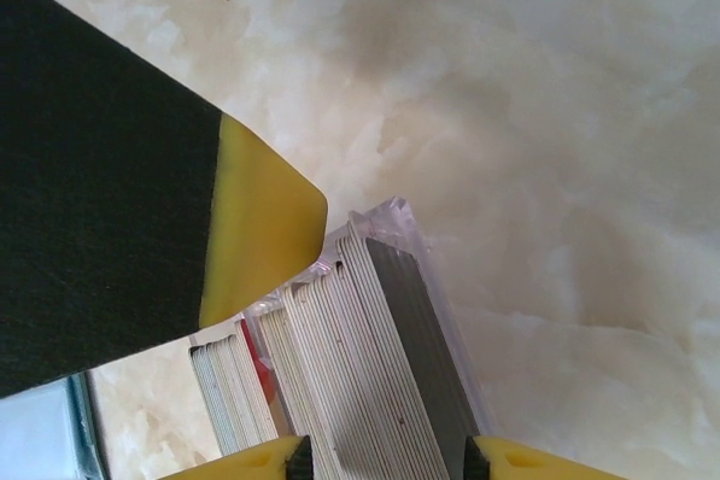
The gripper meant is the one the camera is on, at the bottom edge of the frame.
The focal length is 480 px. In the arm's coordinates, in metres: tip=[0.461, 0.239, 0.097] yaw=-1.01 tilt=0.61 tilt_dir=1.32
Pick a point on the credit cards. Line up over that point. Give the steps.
Credit cards: at (386, 347)
Going straight down, the gripper lands at: (418, 434)
Offset right in the image ≈ -0.008 m
Offset up in the image ≈ 0.019 m
Image right, in the arm's axes = (cos(yaw), sin(yaw)) = (cos(-1.01), sin(-1.01)) = (0.532, -0.847)
Image up, in the arm's axes = (-sin(yaw), cos(yaw)) = (0.847, 0.532)
Move = offset right × image right + offset up × image up = -0.008 × (0.532, -0.847) + 0.019 × (0.847, 0.532) = (0.012, 0.017) m
New position = tip + move = (0.461, 0.239) + (0.012, 0.017) = (0.473, 0.256) m
Distance to move = √(0.012² + 0.017²) = 0.021 m
Lined up before the move (within 0.02 m)? 0.021 ≥ 0.02, so no
